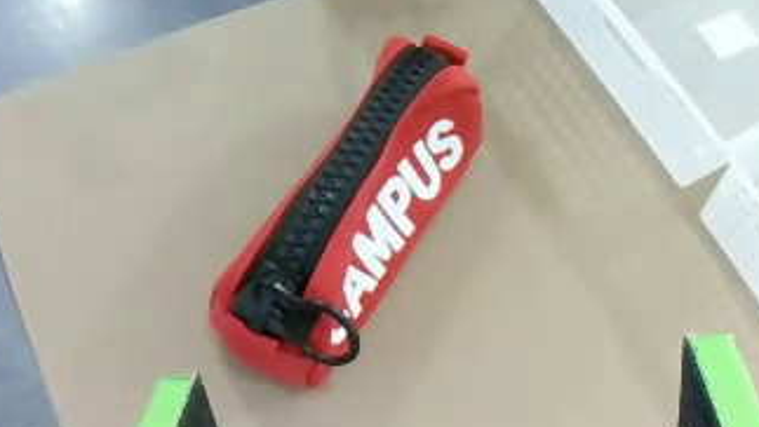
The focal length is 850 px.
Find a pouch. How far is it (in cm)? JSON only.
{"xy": [346, 214], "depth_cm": 42.8}
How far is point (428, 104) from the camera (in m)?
0.48
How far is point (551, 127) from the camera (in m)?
0.58
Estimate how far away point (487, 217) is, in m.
0.54
